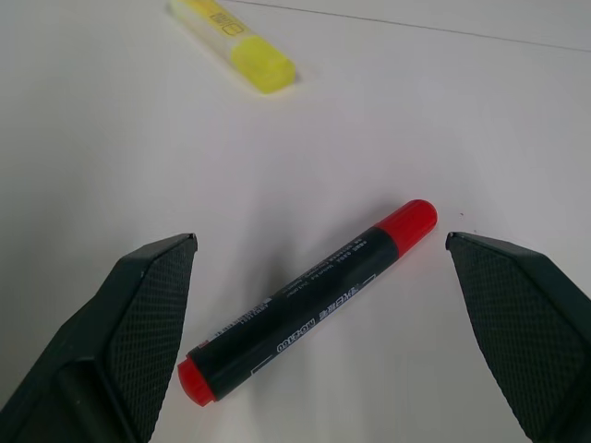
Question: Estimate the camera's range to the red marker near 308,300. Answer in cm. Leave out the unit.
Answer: 13.2

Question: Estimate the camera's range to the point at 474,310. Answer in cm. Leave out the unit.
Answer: 8.8

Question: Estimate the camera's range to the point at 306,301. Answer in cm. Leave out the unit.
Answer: 13.1

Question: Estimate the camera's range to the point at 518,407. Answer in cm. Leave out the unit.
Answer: 7.1

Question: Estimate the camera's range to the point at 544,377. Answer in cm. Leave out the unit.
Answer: 6.4

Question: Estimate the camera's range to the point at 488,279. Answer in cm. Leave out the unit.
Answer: 8.2

